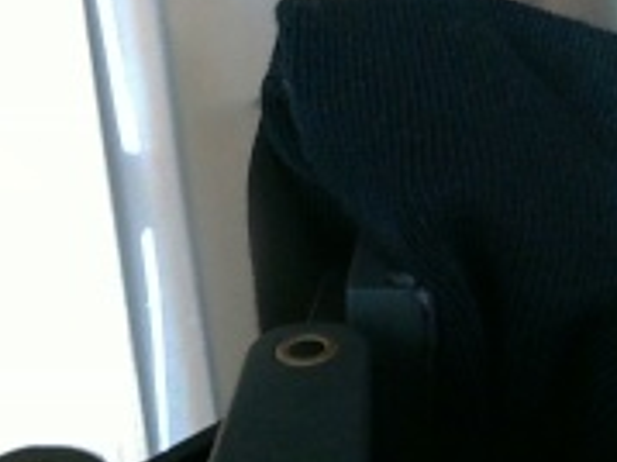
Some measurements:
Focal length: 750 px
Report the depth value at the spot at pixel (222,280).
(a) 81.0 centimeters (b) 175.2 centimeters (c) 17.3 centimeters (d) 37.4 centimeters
(c) 17.3 centimeters
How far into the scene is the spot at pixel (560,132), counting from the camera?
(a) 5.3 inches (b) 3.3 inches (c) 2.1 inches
(b) 3.3 inches
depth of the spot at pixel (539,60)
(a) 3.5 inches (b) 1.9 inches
(a) 3.5 inches
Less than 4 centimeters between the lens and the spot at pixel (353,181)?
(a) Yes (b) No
(b) No
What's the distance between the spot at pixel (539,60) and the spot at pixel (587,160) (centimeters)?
1.5 centimeters
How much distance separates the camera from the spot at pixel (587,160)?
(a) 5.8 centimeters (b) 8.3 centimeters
(b) 8.3 centimeters
